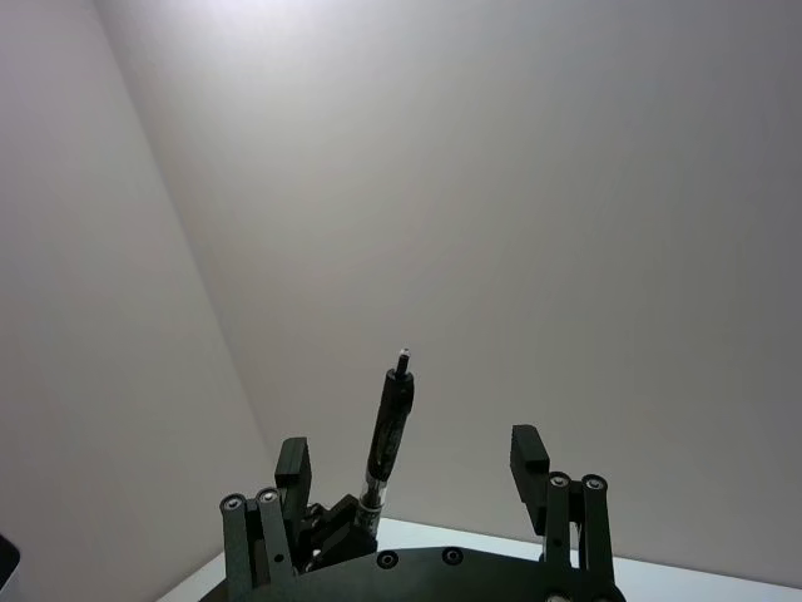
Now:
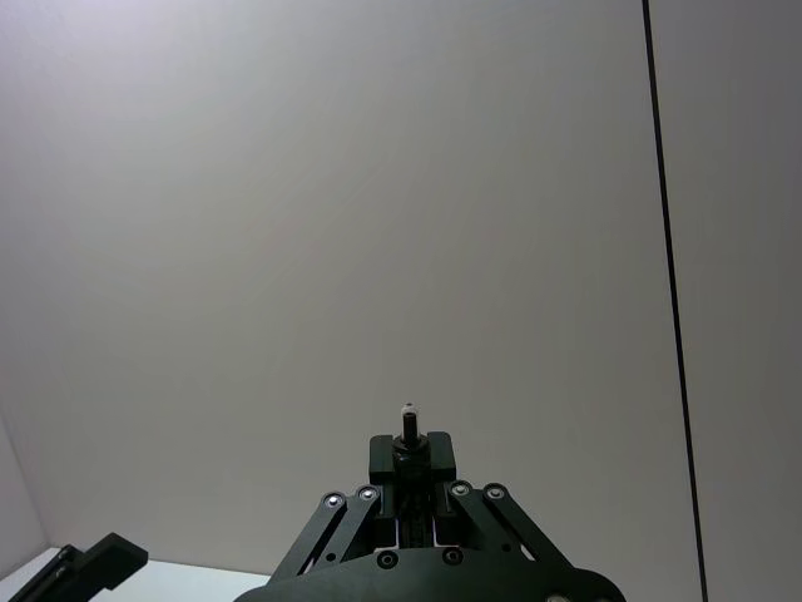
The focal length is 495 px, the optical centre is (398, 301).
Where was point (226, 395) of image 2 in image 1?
[415, 371]
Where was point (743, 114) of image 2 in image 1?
out of view
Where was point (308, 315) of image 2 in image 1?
[481, 292]
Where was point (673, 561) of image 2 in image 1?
out of view
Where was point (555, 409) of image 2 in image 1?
[752, 365]
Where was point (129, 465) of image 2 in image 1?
[342, 436]
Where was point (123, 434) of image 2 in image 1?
[334, 409]
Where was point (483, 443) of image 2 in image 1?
[670, 404]
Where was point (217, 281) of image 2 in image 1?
[397, 271]
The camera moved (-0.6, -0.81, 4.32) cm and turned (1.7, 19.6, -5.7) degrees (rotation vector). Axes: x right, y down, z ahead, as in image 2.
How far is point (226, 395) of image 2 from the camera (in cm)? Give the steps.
Match in image 1: (415, 371)
Lens distortion: small
Corrected for the turn = (415, 371) rotated by (-1.7, -19.6, 5.7) degrees = (232, 383)
Shift in y = 383 - 395 = -12 px
Pixels from centre = 383 - 301 = 82 px
Depth = (focal length * move down - pixels from centre * move ahead) / shift = (495 * (-0.81) - 82 * 4.32) / (-12) = (-400.95 - 354.24) / (-12) = -755.19 / (-12) = 62.9 cm
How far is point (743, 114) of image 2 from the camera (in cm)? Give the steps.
Match in image 1: out of view, so can't triangulate
Depth ~ 35.8 cm
